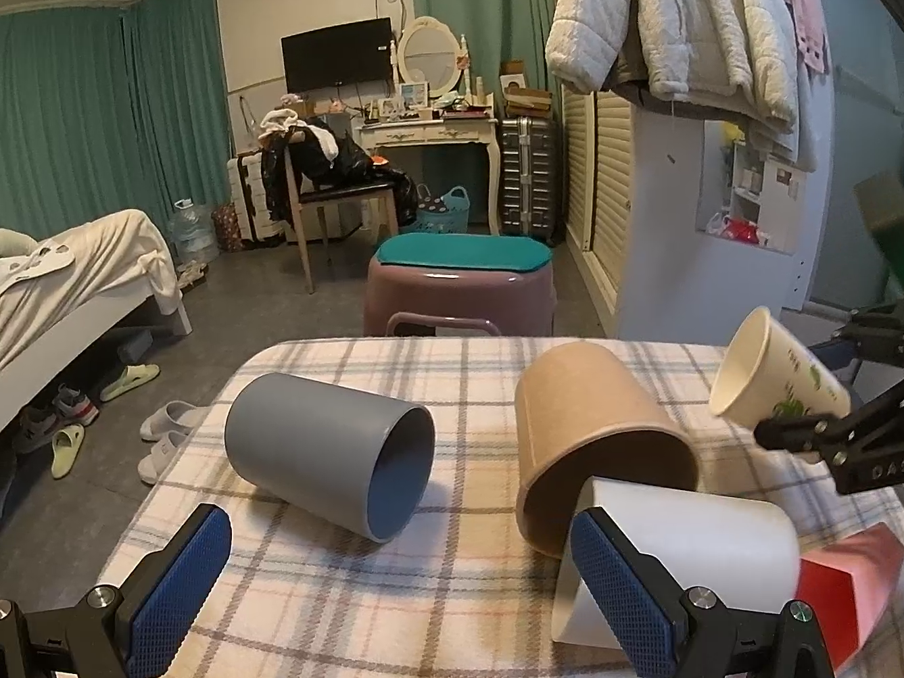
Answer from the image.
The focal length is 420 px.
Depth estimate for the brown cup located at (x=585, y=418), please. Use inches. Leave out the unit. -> 6.2
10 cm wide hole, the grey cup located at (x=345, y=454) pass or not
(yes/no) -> yes
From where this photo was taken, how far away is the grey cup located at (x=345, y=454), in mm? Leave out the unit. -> 180
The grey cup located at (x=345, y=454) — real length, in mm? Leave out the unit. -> 116
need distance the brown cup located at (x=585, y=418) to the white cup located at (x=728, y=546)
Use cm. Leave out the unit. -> 8.1
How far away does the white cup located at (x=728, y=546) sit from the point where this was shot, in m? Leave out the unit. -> 0.109
